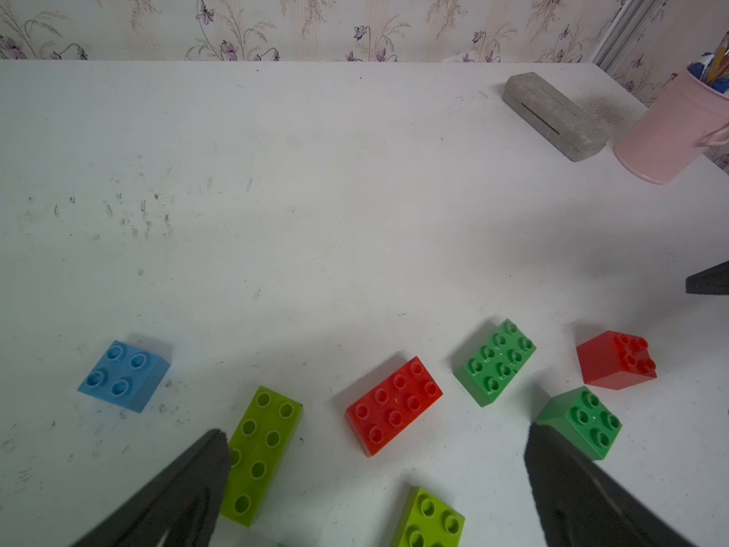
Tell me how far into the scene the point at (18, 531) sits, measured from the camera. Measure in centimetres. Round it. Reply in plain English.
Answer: The z-distance from the camera to the point at (18, 531) is 17 centimetres.
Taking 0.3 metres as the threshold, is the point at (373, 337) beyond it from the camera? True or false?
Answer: False.
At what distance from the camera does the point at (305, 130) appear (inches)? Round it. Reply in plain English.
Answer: From the lens, the point at (305, 130) is about 15 inches away.
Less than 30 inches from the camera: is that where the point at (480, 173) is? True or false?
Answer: True.
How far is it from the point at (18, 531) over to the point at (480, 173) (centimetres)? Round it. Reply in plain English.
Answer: The distance from the point at (18, 531) to the point at (480, 173) is 46 centimetres.
